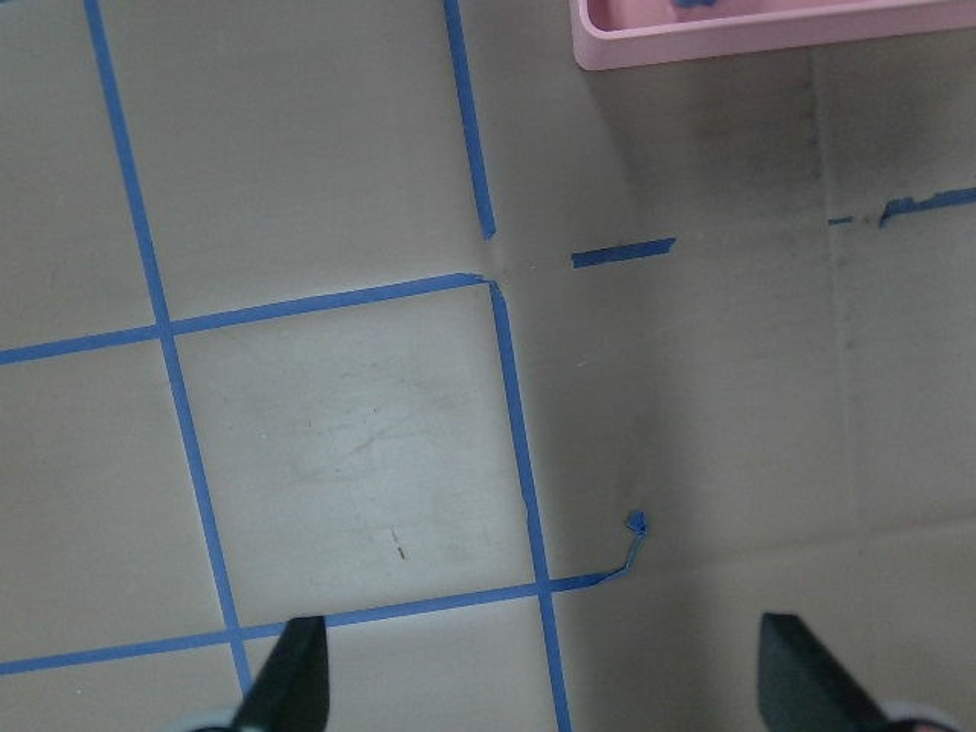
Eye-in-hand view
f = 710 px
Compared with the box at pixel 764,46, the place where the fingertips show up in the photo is lower.
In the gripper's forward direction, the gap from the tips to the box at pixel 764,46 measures 31.5cm.
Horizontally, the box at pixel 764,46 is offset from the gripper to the right.
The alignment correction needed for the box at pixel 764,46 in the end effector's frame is 16.2cm to the right and 23.2cm up.
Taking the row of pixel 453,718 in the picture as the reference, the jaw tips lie above it.
